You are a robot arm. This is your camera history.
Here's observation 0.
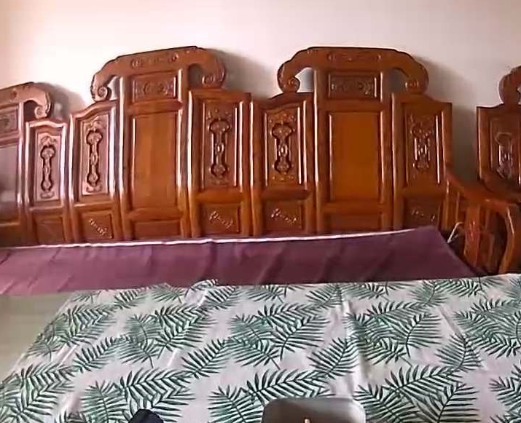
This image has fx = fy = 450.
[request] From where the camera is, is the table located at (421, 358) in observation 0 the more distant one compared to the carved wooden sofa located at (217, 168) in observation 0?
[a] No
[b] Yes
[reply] a
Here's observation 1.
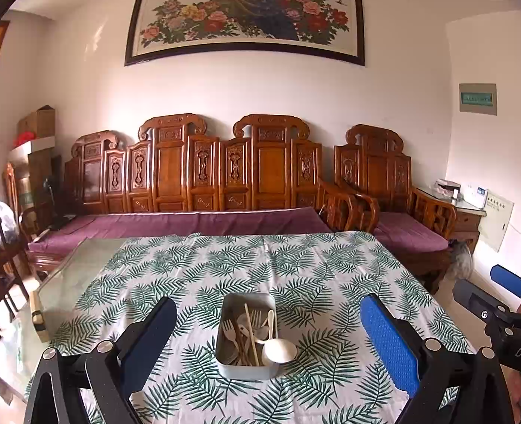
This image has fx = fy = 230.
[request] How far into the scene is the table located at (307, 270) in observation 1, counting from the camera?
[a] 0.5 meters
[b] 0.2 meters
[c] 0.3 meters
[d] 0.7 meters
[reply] d
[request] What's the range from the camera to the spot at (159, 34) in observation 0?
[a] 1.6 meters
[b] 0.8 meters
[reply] a
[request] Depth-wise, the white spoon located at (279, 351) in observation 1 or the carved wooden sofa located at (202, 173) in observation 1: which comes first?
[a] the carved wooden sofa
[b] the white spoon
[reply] b
